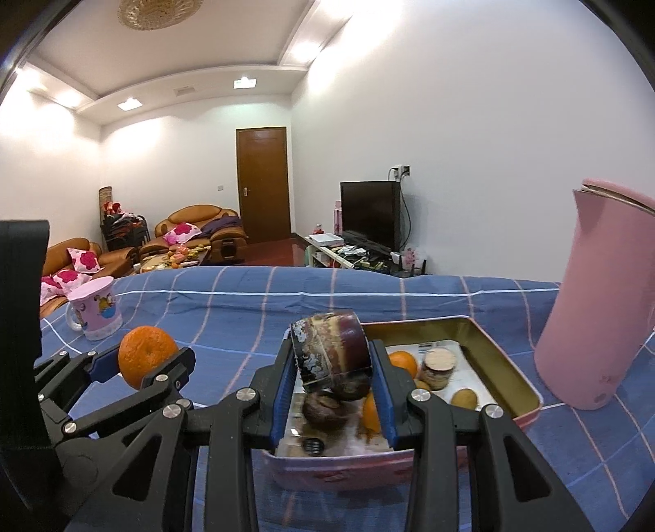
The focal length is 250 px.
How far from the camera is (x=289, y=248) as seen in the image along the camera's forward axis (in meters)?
3.935

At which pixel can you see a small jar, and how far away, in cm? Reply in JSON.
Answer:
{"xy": [438, 366], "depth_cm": 20.5}

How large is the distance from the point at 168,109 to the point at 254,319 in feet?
15.678

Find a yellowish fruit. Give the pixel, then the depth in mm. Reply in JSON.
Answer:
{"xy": [464, 397], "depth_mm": 171}

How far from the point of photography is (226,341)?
296 millimetres

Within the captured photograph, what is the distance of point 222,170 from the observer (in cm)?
366.9

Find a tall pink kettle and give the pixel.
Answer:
(594, 303)

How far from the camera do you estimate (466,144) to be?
1003mm

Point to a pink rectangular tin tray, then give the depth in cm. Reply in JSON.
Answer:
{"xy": [528, 402], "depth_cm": 13.5}

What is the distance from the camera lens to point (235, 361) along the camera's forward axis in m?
0.263

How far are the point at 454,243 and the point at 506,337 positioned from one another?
3.657 ft

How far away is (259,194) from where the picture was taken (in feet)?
13.335

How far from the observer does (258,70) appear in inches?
100.29

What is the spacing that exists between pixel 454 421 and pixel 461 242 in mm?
1332

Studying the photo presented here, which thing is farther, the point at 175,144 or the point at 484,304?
the point at 175,144

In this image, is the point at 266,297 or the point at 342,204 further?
the point at 342,204

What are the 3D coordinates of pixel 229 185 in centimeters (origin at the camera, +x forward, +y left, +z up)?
(379.5, 170.8, 162.9)

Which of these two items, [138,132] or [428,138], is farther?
[138,132]

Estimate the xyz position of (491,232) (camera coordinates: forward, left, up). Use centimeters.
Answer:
(100.0, -76.6, 23.4)

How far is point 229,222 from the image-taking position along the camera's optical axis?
3.337 meters

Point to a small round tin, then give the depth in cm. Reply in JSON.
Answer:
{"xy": [332, 354], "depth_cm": 9.8}

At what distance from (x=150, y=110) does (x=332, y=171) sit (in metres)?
3.612
